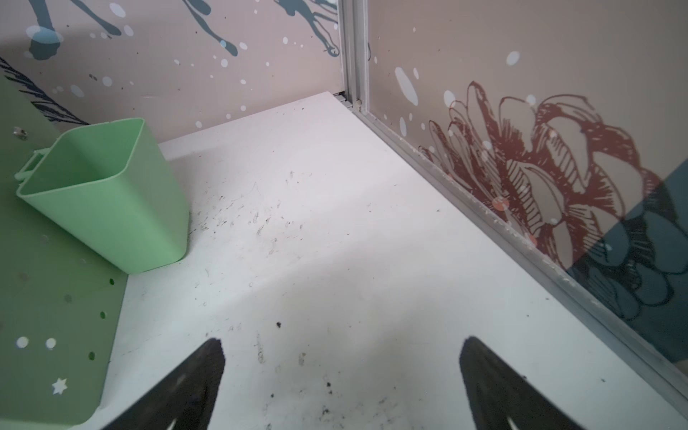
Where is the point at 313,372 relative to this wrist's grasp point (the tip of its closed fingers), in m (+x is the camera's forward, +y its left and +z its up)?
(0.074, 0.021, -0.054)

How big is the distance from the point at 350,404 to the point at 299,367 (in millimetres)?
41

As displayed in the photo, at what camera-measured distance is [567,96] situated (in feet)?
0.613

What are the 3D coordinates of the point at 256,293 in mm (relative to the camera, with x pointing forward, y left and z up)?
(211, 75, -66)

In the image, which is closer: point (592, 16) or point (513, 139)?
point (592, 16)

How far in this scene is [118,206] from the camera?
6.82 inches

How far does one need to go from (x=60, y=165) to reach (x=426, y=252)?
0.306 meters

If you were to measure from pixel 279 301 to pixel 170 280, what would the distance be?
0.363 feet

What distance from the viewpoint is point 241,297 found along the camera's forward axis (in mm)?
209

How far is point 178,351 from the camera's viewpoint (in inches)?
7.22

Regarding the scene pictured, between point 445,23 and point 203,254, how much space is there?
13.37 inches

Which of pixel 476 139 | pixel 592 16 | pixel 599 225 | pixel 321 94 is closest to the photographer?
pixel 592 16

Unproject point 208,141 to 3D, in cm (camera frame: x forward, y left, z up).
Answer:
(38.2, 21.2, 10.4)

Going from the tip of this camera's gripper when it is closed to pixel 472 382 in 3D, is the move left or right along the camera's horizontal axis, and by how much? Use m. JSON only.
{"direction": "right", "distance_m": 0.047}

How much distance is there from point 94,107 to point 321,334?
44.7 centimetres

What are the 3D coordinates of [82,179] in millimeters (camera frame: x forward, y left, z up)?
(203, 219, 25)

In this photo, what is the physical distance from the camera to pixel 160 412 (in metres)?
0.064

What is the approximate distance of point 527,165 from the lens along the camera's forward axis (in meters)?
0.238

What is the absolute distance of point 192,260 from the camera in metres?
0.239

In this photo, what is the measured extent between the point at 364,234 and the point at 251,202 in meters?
0.141

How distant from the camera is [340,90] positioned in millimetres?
493

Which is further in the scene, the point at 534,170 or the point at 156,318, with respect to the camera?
the point at 534,170

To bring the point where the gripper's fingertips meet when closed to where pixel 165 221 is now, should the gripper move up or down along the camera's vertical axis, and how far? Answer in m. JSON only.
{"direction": "up", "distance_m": 0.043}

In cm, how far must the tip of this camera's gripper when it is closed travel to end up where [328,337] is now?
9.7

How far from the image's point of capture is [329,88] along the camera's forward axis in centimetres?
48.1

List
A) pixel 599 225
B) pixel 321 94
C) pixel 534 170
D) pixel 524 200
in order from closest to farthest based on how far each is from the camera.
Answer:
pixel 599 225 → pixel 534 170 → pixel 524 200 → pixel 321 94

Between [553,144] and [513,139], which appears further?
[513,139]
